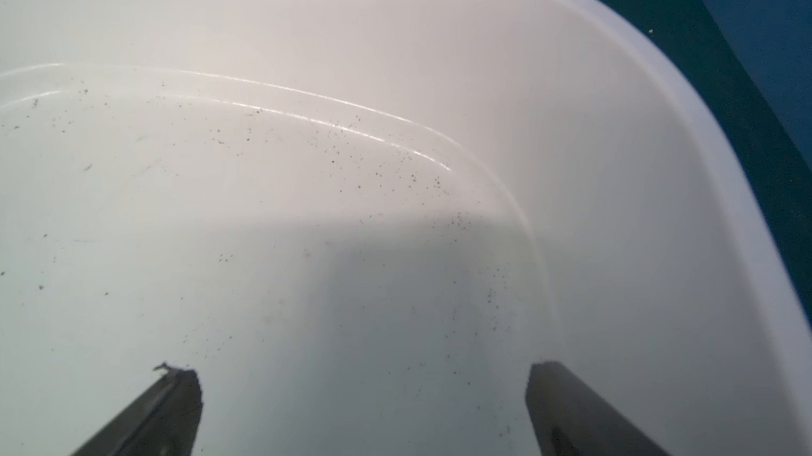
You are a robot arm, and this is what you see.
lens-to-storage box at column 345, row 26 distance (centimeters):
14
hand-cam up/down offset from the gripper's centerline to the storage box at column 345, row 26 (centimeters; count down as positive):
-8
